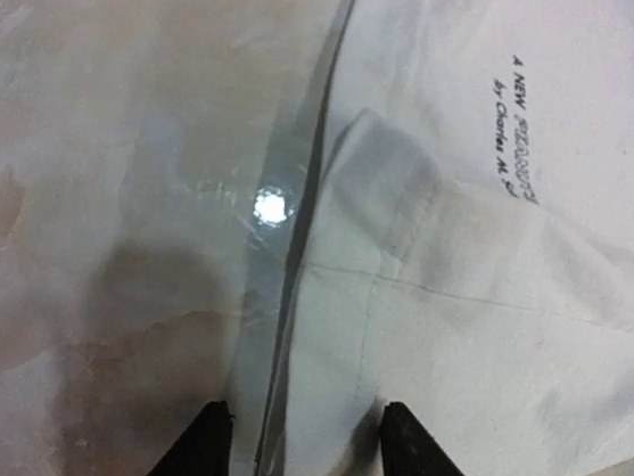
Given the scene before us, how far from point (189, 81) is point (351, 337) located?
0.09m

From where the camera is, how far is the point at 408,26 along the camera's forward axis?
12.1cm

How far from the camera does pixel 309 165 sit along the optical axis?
10.8cm

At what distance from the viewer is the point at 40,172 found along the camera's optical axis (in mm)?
89

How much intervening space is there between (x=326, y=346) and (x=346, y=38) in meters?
0.10

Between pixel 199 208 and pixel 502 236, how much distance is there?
9.8 cm

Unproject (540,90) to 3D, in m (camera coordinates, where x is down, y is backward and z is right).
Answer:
(-0.060, -0.135, 0.094)

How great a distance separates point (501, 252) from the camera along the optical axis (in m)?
0.12

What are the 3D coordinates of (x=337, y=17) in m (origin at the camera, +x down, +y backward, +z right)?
(-0.073, -0.114, 0.007)

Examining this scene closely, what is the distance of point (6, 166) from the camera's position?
3.38 inches

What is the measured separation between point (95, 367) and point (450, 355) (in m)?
0.10

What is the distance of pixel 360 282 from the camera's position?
109 millimetres

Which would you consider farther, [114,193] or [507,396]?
[507,396]

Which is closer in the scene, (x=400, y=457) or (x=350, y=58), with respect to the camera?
(x=400, y=457)

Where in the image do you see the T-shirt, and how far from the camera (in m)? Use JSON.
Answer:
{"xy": [512, 296], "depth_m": 0.122}

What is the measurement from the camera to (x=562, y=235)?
13.1cm

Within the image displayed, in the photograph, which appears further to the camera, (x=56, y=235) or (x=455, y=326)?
(x=455, y=326)

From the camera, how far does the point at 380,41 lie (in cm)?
11.7
